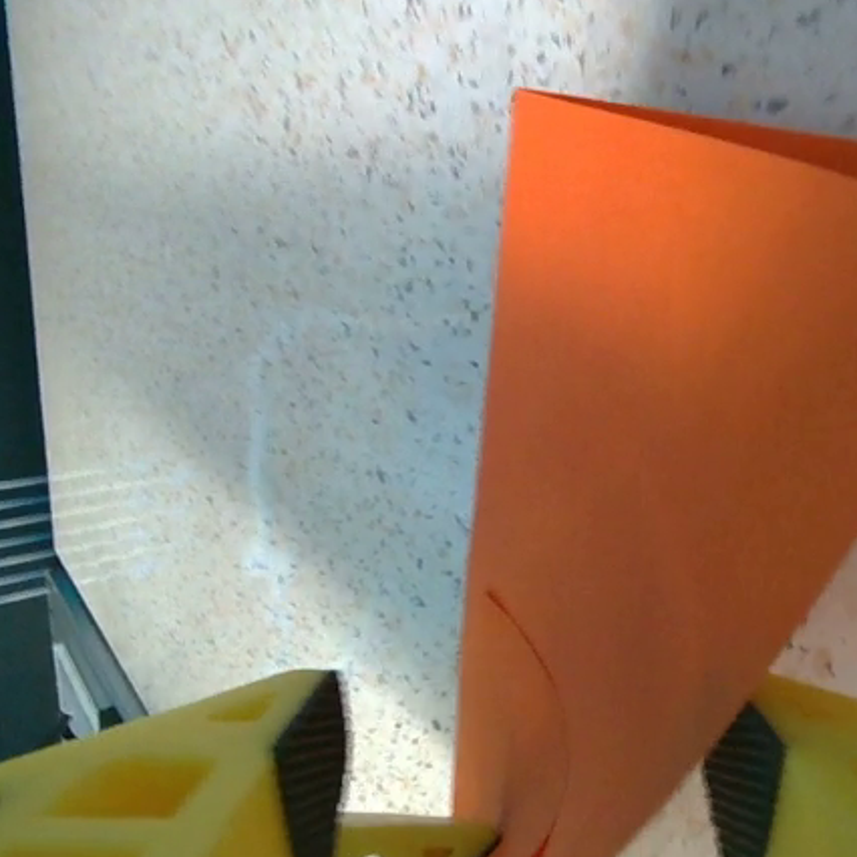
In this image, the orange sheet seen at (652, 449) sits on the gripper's right.
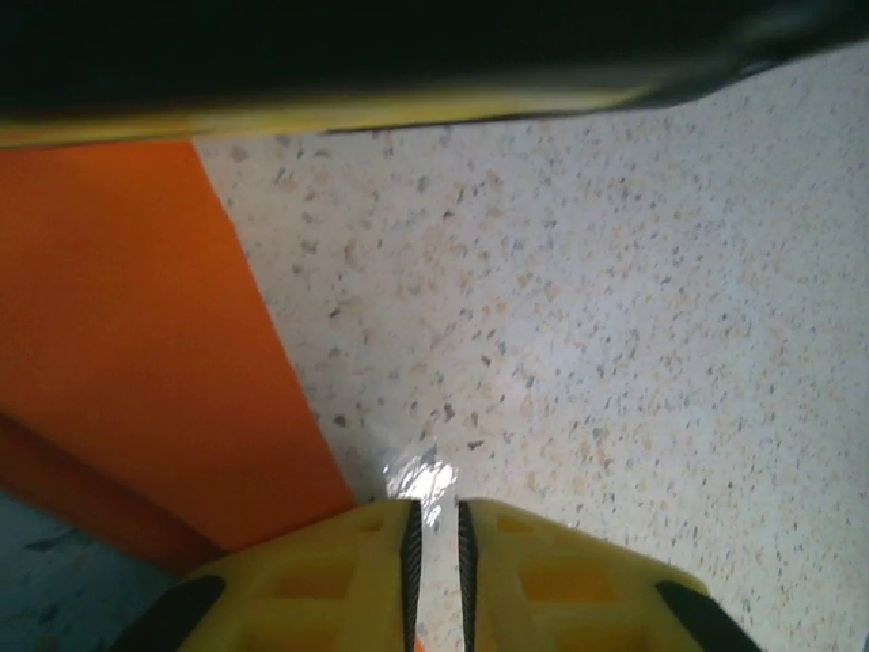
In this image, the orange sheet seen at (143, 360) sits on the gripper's left.
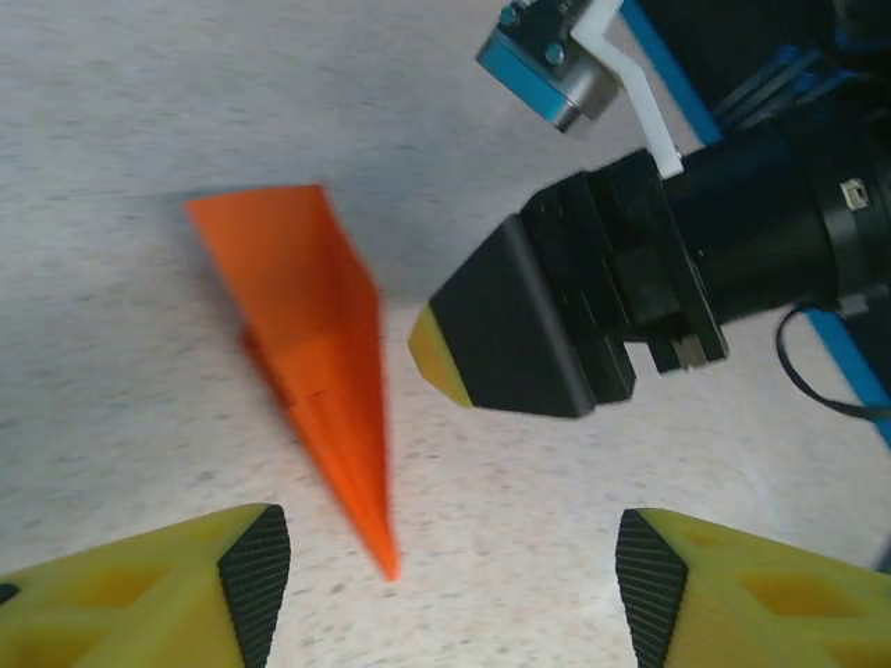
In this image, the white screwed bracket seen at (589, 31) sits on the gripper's right.
